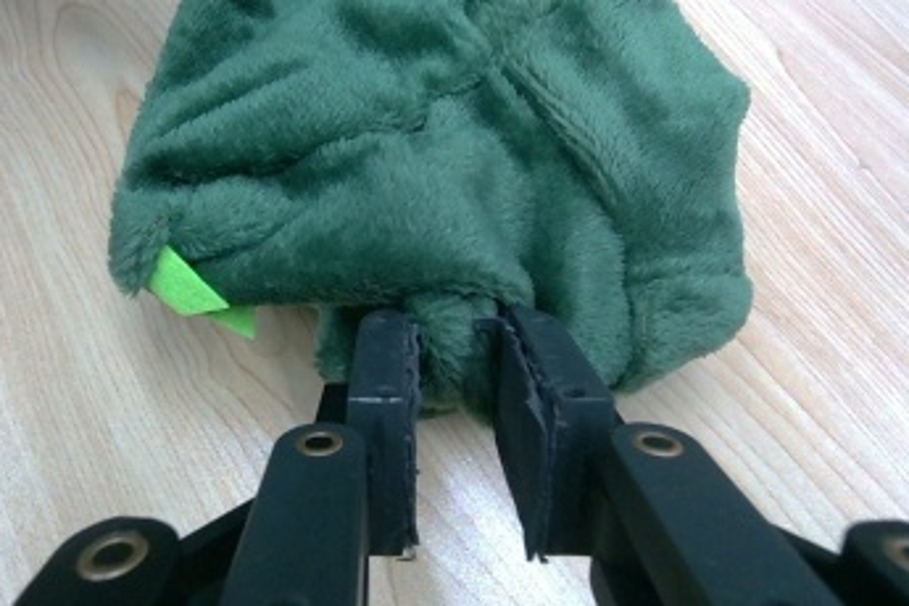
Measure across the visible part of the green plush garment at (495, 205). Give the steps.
Physical size ≈ 12.3 cm
Edge pixels: (114, 205), (736, 205)
Size in pixels = 736 - 114 = 622 px
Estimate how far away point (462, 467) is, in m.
0.145
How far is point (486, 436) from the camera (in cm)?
14.8
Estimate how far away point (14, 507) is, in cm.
12.8
